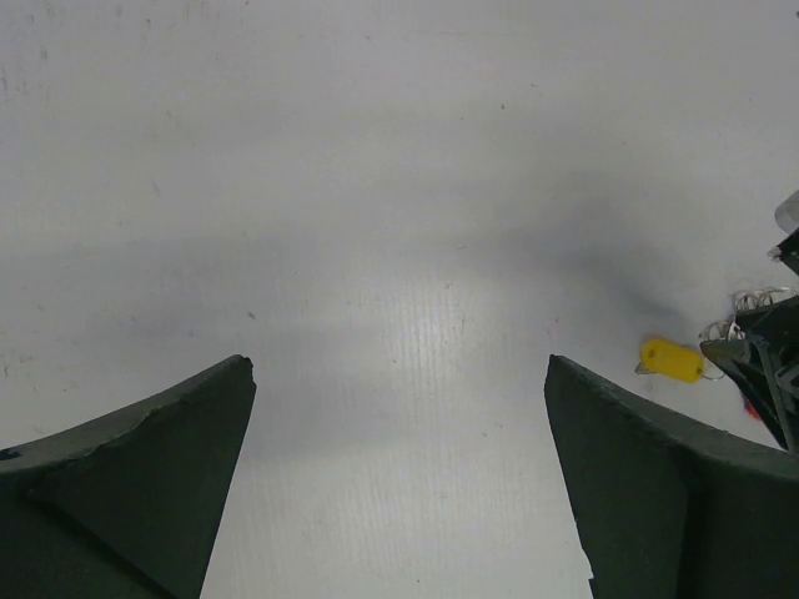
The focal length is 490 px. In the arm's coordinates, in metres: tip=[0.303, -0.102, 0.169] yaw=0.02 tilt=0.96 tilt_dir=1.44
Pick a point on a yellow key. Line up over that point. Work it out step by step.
Yellow key: pixel (667, 358)
Spot straight below the gripper: (351, 350)
Error right in the image ≈ 0.214 m
Error up in the image ≈ -0.005 m
Image right, in the arm's axes = (cos(yaw), sin(yaw)) = (cos(0.02), sin(0.02)) = (1.000, 0.020)
Image up, in the arm's axes = (-sin(yaw), cos(yaw)) = (-0.020, 1.000)
Move = error right × image right + error up × image up = 0.214 × (1.000, 0.020) + (-0.005) × (-0.020, 1.000) = (0.214, -0.001) m
New position = tip + move = (0.303, -0.102) + (0.214, -0.001) = (0.517, -0.103) m
Length of the move = √(0.214² + (-0.001)²) = 0.214 m
Lined up to begin with (within 0.02 m)? 0.214 ≥ 0.02, so no
